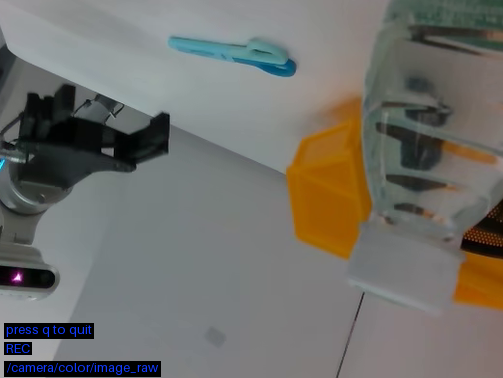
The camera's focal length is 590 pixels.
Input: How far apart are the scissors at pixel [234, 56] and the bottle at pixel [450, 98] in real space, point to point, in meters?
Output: ~0.344 meters
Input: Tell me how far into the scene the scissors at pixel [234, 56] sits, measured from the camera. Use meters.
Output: ~0.491 meters
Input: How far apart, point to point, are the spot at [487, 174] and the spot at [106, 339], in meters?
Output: ~0.741 meters
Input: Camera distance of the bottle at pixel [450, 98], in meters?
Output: ~0.165 meters
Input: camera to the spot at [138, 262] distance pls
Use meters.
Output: ~0.840 meters
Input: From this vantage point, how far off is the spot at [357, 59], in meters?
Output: ~0.436 meters
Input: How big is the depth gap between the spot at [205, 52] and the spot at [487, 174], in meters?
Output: ~0.343 meters
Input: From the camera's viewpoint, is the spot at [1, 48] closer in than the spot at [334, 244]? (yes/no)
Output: no
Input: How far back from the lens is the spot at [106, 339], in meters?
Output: ~0.822 meters
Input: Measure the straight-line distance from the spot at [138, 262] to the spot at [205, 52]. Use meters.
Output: ~0.419 meters
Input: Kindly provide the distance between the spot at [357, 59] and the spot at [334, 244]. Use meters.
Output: ~0.206 meters
